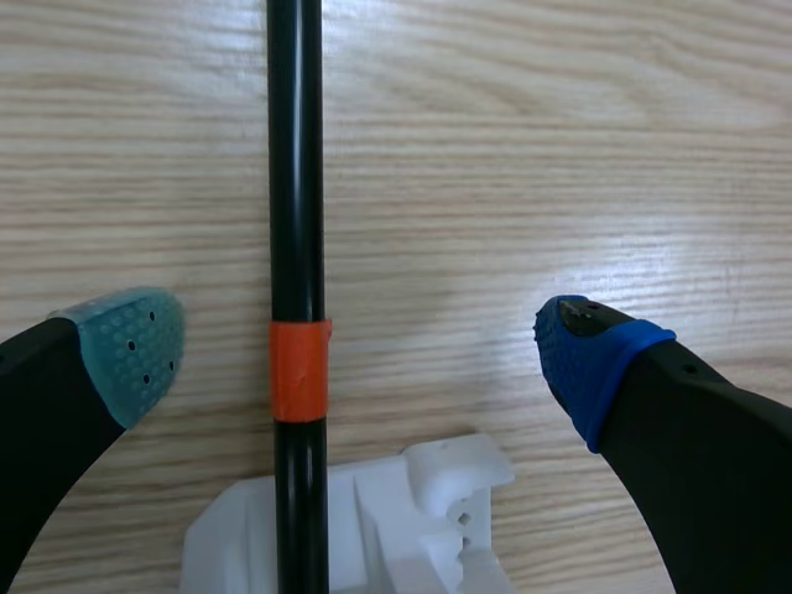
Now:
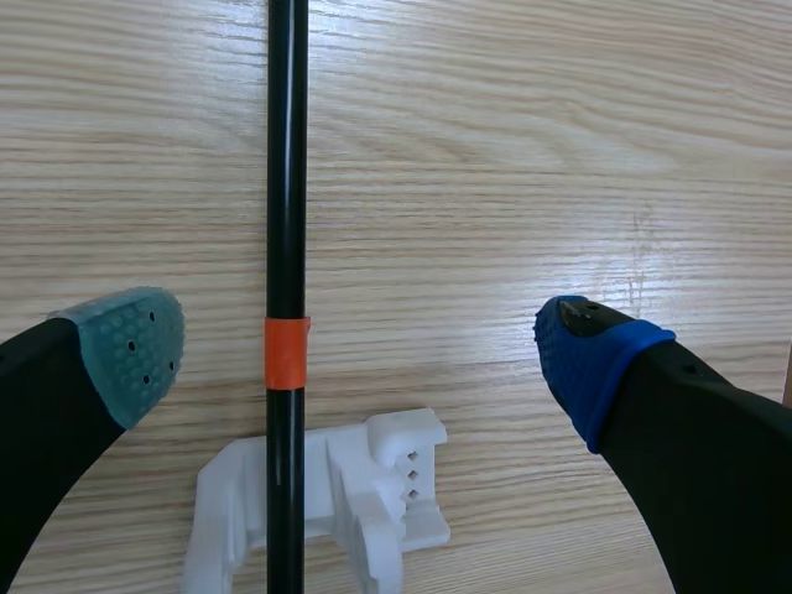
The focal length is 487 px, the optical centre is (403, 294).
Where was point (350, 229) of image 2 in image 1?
[380, 203]
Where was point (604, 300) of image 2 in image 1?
[693, 291]
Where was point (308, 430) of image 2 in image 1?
[331, 465]
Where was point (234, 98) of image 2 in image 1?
[223, 28]
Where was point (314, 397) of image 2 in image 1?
[338, 424]
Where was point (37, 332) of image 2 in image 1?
on the gripper
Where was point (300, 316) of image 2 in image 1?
[317, 318]
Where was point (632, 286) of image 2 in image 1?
[730, 272]
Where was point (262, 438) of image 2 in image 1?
[270, 478]
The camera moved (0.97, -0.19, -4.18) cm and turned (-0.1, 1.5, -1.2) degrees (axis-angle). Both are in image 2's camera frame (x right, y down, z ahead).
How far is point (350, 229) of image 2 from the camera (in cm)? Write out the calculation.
Match in image 1: (380, 203)
Lens distortion: small
Corrected for the turn = (380, 203) rotated by (0.1, -1.5, 1.2) degrees = (369, 201)
Disparity in y = 201 - 229 = -28 px
Pixels from centre = 201 - 294 = -93 px
Depth = (focal length * move down - pixels from centre * move ahead) / disparity = (487 * (-0.19) - (-93) * (-4.18)) / (-28) = (-92.53 - 388.74) / (-28) = -481.27 / (-28) = 17.2 cm
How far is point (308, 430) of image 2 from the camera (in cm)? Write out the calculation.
Match in image 1: (331, 465)
Lens distortion: small
Corrected for the turn = (331, 465) rotated by (0.1, -1.5, 1.2) degrees = (314, 463)
Disparity in y = 463 - 430 = 33 px
Pixels from centre = 463 - 294 = 169 px
Depth = (focal length * move down - pixels from centre * move ahead) / disparity = (487 * (-0.19) - 169 * (-4.18)) / 33 = (-92.53 - (-706.42)) / 33 = 613.89 / 33 = 18.6 cm
